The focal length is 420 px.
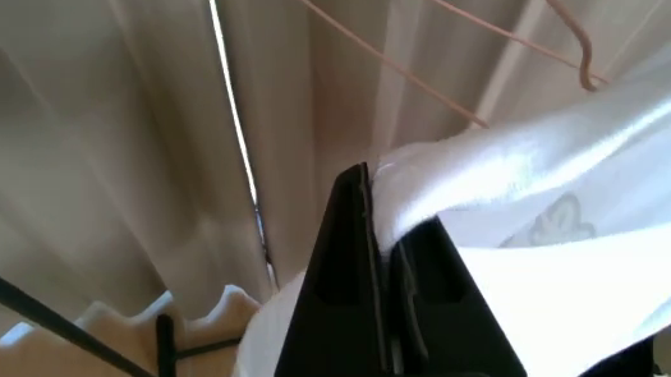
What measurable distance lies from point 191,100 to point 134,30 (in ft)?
0.366

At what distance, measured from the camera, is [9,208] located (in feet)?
2.194

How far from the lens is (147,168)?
0.682 metres

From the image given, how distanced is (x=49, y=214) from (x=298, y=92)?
46.7 centimetres

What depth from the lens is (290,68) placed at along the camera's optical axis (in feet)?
1.925

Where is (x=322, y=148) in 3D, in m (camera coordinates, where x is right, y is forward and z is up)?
(-0.024, 0.767, 0.073)

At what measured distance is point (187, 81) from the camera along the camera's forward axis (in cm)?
54.7

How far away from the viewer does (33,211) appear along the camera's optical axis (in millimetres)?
686

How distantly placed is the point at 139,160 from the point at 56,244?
0.901 ft

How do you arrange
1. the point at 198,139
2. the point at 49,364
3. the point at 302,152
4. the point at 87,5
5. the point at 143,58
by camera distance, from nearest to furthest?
1. the point at 87,5
2. the point at 143,58
3. the point at 198,139
4. the point at 302,152
5. the point at 49,364

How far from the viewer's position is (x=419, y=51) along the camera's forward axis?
638 mm

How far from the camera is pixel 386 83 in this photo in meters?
0.634

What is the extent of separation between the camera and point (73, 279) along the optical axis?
2.903 feet

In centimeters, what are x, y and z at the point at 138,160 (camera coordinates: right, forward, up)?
(-30.8, 65.9, 4.4)

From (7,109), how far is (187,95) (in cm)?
21.2

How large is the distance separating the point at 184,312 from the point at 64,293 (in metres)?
0.276

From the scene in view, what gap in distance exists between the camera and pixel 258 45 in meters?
0.520

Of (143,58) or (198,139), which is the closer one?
(143,58)

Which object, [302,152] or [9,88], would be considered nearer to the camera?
[9,88]

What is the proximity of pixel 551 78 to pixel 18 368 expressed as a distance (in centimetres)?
142.2

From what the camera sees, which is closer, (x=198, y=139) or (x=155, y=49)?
(x=155, y=49)

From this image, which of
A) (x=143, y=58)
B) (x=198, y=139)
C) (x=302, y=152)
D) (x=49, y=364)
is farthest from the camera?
(x=49, y=364)

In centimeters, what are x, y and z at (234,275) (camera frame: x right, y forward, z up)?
(-24.8, 102.9, -21.3)
